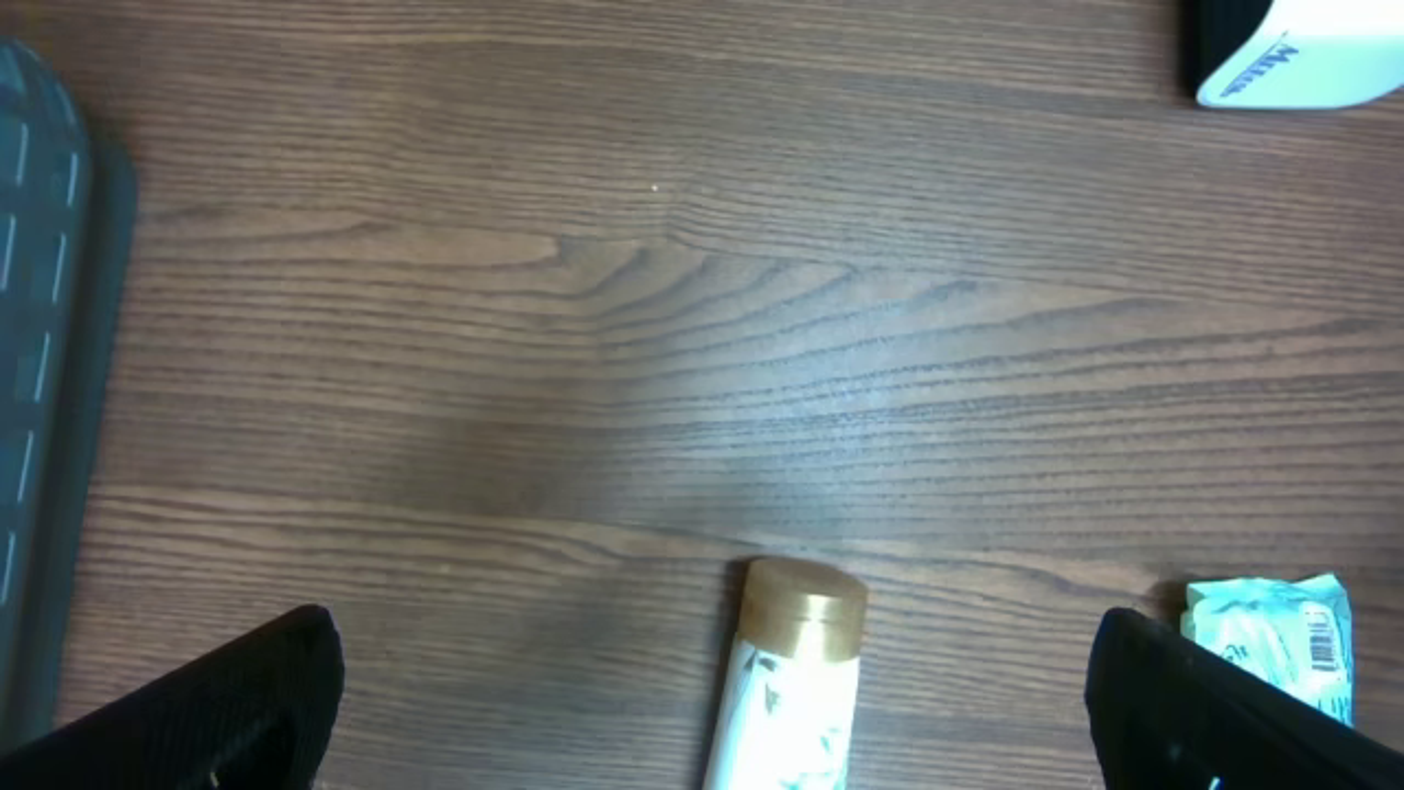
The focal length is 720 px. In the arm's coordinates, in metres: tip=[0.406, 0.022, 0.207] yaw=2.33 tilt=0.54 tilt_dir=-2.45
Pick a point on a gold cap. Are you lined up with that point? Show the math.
Gold cap: pixel (801, 600)
Spot straight below the gripper: (680, 516)
Gap right in the picture ≈ 0.044 m
Gap up in the picture ≈ -0.026 m
Picture right, in the arm's axes = (cos(yaw), sin(yaw)) = (cos(2.33), sin(2.33)) = (-0.688, 0.725)
Picture up, in the arm's axes = (-sin(yaw), cos(yaw)) = (-0.725, -0.688)
Move = gap right × picture right + gap up × picture up = 0.044 × (-0.688, 0.725) + (-0.026) × (-0.725, -0.688) = (-0.011, 0.050) m
Target = tip + move = (0.406, 0.022) + (-0.011, 0.050) = (0.395, 0.072) m
Distance to move = √((-0.011)² + 0.050²) = 0.051 m
Lined up (within 0.02 m)? 0.051 ≥ 0.02, so no
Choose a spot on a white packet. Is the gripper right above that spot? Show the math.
White packet: pixel (1269, 624)
Spot straight below the gripper: (680, 516)
Gap right in the picture ≈ 0.243 m
Gap up in the picture ≈ -0.040 m
Picture right, in the arm's axes = (cos(yaw), sin(yaw)) = (cos(2.33), sin(2.33)) = (-0.688, 0.725)
Picture up, in the arm's axes = (-sin(yaw), cos(yaw)) = (-0.725, -0.688)
Move = gap right × picture right + gap up × picture up = 0.243 × (-0.688, 0.725) + (-0.040) × (-0.725, -0.688) = (-0.138, 0.204) m
Target = tip + move = (0.406, 0.022) + (-0.138, 0.204) = (0.268, 0.226) m
Distance to move = √((-0.138)² + 0.204²) = 0.246 m
Lined up (within 0.02 m)? 0.246 ≥ 0.02, so no
